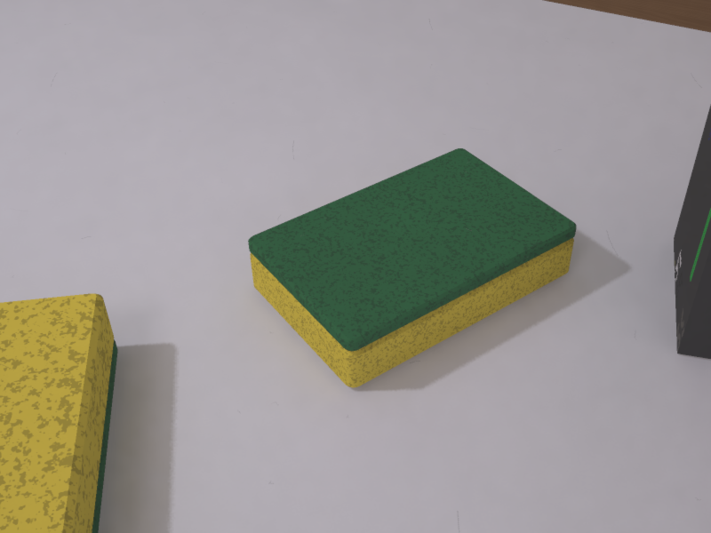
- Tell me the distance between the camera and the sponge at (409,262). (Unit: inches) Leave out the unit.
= 12.8
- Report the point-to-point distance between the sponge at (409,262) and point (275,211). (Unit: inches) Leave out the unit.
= 3.6
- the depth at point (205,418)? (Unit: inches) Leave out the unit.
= 11.9
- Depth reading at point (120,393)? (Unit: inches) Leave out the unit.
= 12.3
